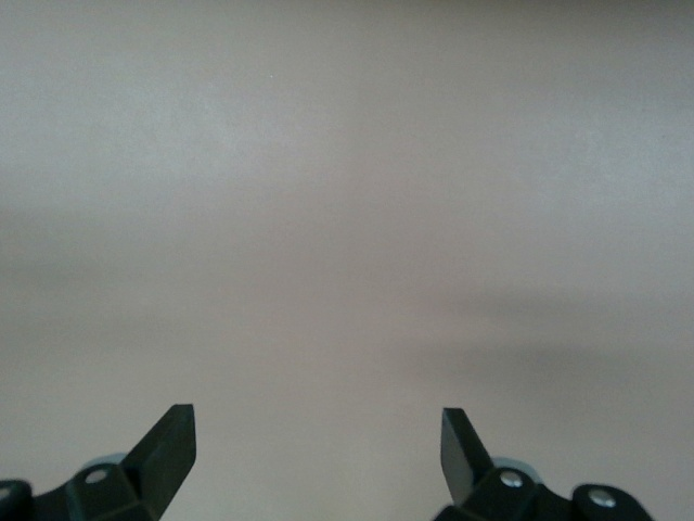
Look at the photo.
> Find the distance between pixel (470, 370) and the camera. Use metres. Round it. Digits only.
0.58
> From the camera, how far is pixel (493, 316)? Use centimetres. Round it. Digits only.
57
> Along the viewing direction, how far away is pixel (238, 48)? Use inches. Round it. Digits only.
21
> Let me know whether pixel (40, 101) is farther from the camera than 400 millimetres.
yes
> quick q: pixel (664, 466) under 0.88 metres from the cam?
yes
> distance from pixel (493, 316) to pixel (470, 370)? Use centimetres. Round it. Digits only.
8
